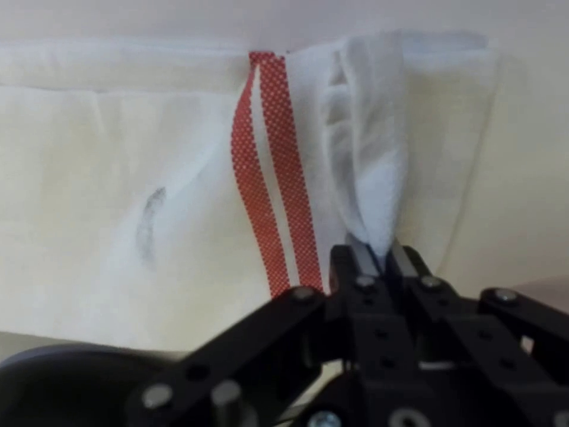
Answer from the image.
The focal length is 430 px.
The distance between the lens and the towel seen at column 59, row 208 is 22.6 cm.
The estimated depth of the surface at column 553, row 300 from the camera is 26.2 cm.
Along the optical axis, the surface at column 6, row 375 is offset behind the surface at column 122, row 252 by 5.9 cm.
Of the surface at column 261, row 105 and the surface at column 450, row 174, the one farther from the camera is the surface at column 450, row 174.
